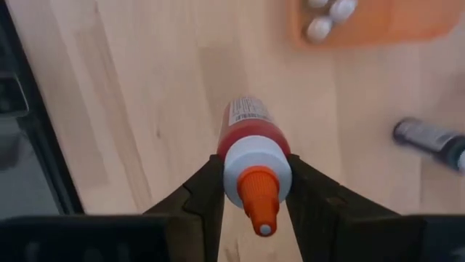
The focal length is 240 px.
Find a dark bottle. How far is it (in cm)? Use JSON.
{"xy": [429, 140], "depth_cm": 21.9}
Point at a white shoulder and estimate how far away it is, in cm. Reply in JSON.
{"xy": [235, 169], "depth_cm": 8.7}
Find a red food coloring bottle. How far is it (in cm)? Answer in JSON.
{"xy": [245, 130], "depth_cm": 10.3}
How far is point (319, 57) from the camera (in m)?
0.249
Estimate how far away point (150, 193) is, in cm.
29.1
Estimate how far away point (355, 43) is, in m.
0.245
